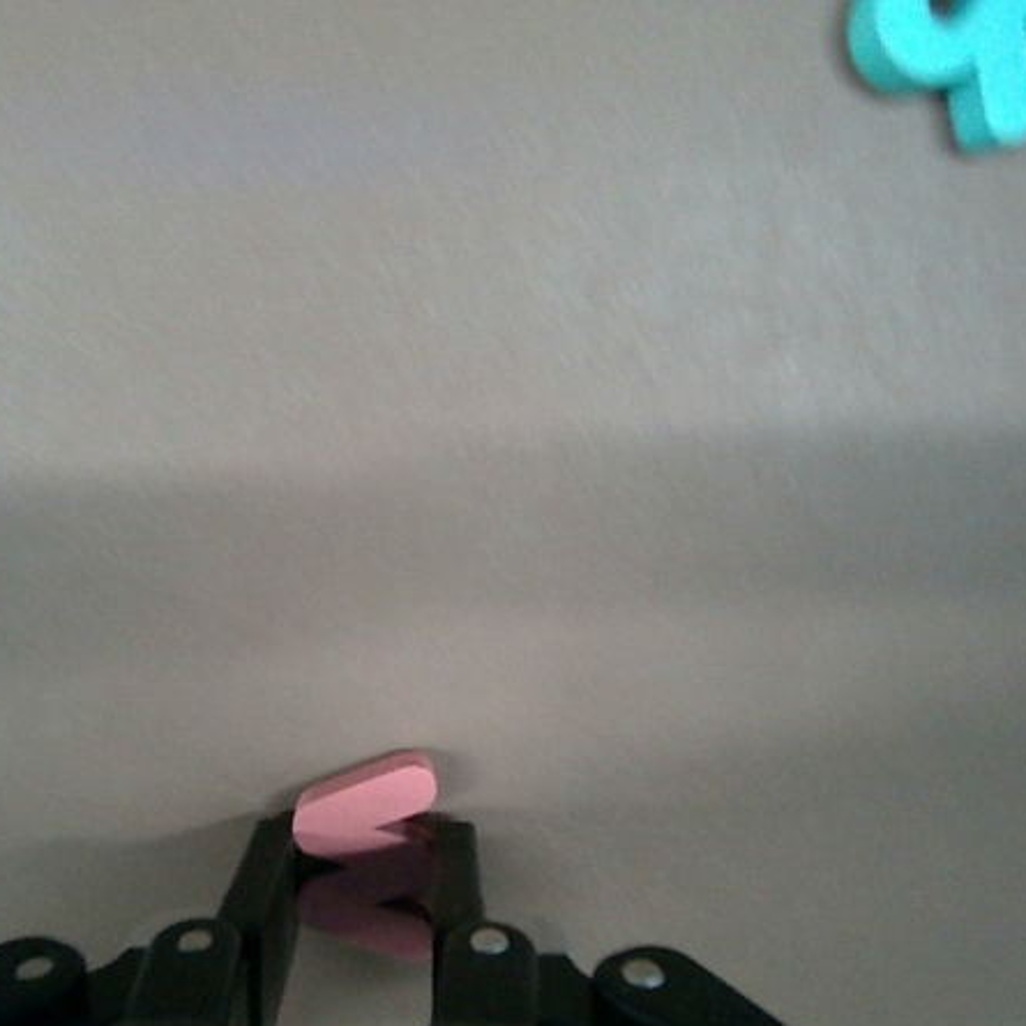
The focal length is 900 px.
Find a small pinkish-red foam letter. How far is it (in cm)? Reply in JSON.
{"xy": [367, 801], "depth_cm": 14.9}
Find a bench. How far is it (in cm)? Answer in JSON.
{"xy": [367, 349], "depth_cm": 14.7}
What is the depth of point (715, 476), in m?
0.154
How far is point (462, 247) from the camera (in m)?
0.146
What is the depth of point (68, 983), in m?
0.108
